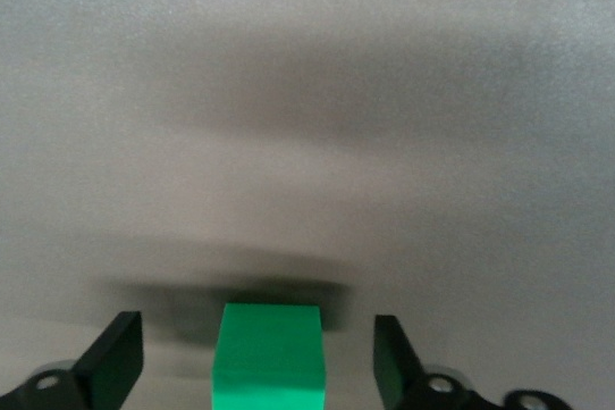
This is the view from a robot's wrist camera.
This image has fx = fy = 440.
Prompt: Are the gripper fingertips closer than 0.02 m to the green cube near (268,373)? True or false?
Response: False.

